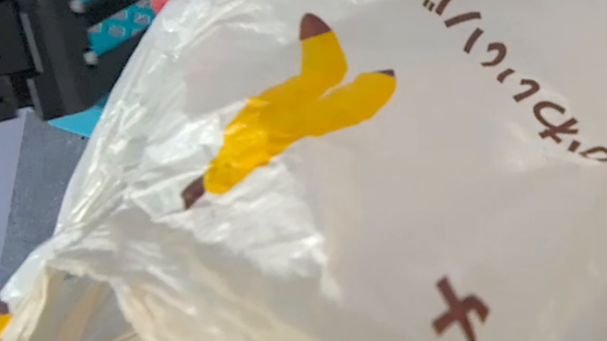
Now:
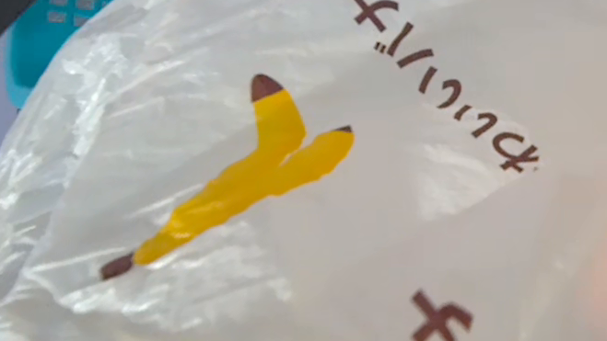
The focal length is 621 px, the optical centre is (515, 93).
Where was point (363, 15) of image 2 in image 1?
moved
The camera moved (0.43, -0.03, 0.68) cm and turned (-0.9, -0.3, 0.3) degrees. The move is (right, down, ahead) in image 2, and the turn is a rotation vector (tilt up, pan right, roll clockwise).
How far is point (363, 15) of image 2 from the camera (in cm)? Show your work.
Match in image 1: it moved, so can't triangulate
Depth by eye ~ 13.8 cm
